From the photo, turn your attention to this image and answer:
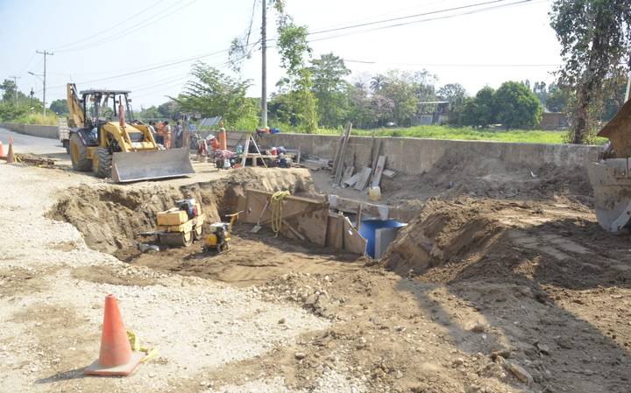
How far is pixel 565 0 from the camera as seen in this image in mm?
13375

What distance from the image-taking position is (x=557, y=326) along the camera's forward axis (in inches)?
174

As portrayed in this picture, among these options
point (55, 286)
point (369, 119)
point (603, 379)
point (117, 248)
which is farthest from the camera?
point (369, 119)

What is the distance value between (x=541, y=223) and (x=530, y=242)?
3.29 feet

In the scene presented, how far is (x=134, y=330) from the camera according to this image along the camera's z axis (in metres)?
4.76

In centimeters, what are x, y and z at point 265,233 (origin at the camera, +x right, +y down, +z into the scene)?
(-129, 96, 1262)

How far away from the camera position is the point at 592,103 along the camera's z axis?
13.3 metres

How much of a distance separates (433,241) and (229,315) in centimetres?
423

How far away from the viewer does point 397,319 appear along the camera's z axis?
4863mm

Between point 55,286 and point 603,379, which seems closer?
point 603,379

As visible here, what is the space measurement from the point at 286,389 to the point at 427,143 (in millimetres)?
13418

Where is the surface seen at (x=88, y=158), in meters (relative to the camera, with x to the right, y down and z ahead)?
(-6.55, -1.08, 13.92)

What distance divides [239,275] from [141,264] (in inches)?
75.7

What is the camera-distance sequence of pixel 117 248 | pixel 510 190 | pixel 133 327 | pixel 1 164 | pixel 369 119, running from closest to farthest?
pixel 133 327 < pixel 117 248 < pixel 510 190 < pixel 1 164 < pixel 369 119

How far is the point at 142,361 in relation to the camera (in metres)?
4.05

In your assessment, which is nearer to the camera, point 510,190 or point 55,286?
point 55,286

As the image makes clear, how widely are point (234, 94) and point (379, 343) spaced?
3024 centimetres

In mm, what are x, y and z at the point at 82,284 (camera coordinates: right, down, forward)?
(-2881, 1085, 5988)

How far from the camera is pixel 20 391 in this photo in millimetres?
3611

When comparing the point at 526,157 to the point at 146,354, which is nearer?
the point at 146,354

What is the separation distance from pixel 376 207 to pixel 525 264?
790cm

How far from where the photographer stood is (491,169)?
1372 cm

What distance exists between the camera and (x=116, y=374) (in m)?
3.81
